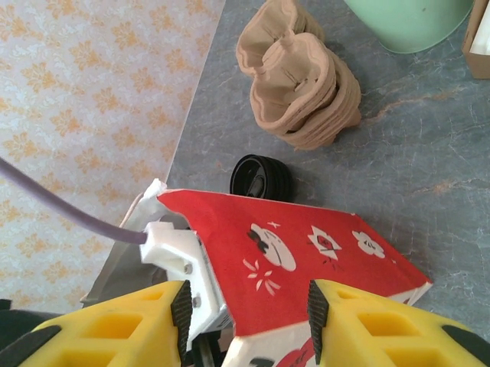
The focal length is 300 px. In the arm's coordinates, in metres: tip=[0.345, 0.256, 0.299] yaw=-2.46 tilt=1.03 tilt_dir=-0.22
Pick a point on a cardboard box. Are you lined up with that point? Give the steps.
Cardboard box: at (478, 63)
Going straight down, the gripper lands at: (461, 274)
Error right in the image ≈ 0.052 m
Error up in the image ≈ 0.183 m
Image right, in the arm's axes = (cos(yaw), sin(yaw)) = (cos(-2.46), sin(-2.46)) = (-0.777, -0.630)
Image up, in the arm's axes = (-sin(yaw), cos(yaw)) = (0.630, -0.777)
Move = error right · image right + error up · image up = 0.052 · (-0.777, -0.630) + 0.183 · (0.630, -0.777) = (0.075, -0.175) m
Goal = tip + move = (0.345, 0.256) + (0.075, -0.175) = (0.420, 0.081) m
Length of the move = √(0.075² + (-0.175)²) = 0.190 m
Lined up (within 0.02 m)? 0.190 ≥ 0.02, so no
